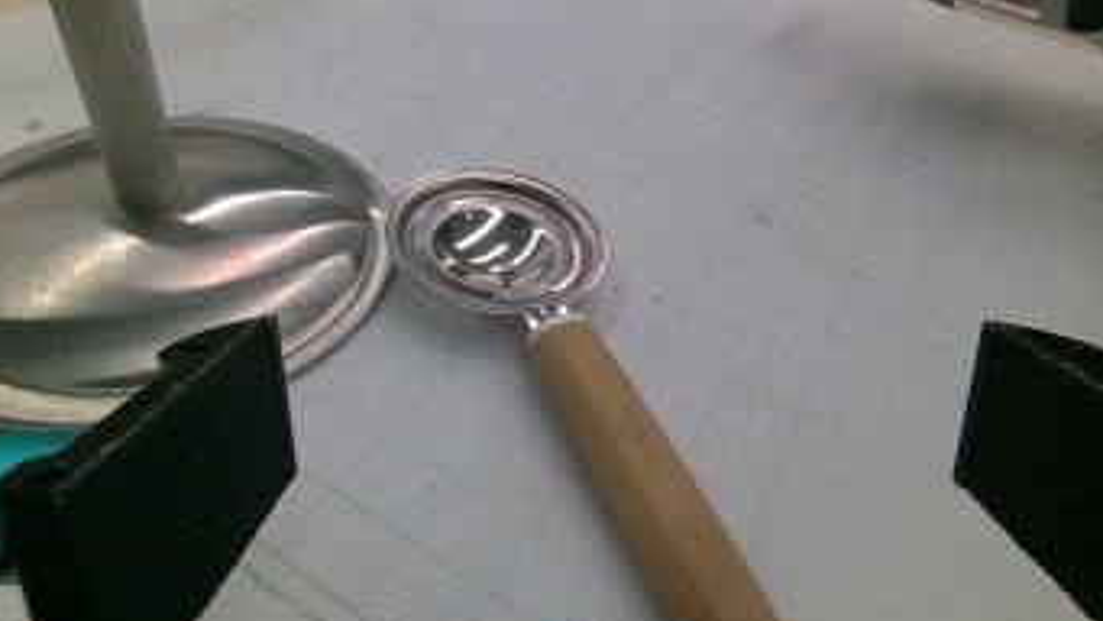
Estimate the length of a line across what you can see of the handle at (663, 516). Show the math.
Actual size ≈ 2.0 cm
Edge pixels: (628, 538), (700, 494)
Apparent size = √((700 − 628)² + (538 − 494)²) = 84 px
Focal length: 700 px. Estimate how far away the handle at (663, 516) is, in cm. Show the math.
Depth = focal length × actual size ÷ apparent size = 700 × 2.0 ÷ 84 = 16.7 cm
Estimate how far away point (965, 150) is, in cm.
36.2
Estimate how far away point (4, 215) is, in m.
0.22
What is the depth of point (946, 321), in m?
0.26
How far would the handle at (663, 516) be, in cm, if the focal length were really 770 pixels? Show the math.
Depth = focal length × actual size ÷ apparent size = 770 × 2.0 ÷ 84 = 18.3 cm
